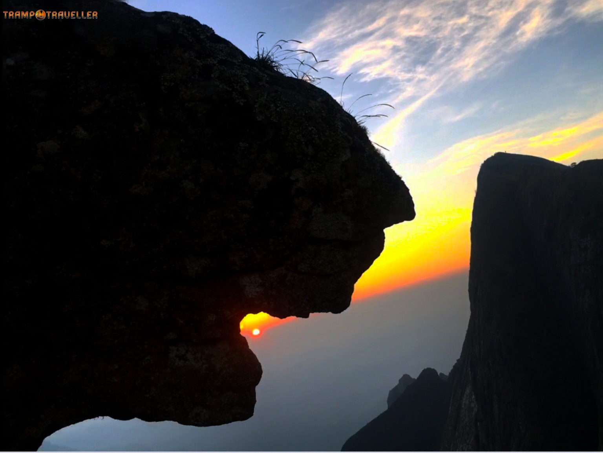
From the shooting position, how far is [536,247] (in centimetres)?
3556

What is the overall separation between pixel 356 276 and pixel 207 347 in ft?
15.9

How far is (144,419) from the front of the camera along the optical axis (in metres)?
9.08

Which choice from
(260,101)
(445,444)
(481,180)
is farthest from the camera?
(481,180)

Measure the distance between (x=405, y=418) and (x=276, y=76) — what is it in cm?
6274

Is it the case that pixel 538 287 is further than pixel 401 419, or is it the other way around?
pixel 401 419

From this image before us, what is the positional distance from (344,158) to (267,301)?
467 cm

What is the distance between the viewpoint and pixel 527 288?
112 feet

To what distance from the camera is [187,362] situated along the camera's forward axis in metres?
8.59

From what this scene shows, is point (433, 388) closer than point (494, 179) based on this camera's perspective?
No

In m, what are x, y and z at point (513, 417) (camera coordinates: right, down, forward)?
(19.26, 17.40, 28.98)

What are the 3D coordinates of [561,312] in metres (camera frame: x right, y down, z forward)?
(25.34, 8.35, 31.02)

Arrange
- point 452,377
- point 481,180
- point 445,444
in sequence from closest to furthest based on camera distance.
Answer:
point 445,444 → point 481,180 → point 452,377

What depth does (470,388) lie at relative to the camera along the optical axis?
126 feet

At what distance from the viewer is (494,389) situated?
32.2 meters

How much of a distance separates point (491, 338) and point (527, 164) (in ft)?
79.1

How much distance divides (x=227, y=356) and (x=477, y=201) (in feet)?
159

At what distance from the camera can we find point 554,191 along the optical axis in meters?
33.4

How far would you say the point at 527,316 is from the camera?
107 ft

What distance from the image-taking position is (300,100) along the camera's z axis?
9.23 meters

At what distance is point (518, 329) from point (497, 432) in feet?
32.6

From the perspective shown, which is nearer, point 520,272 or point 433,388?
point 520,272

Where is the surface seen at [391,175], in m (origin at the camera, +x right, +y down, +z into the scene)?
(2.81, -1.58, 9.88)
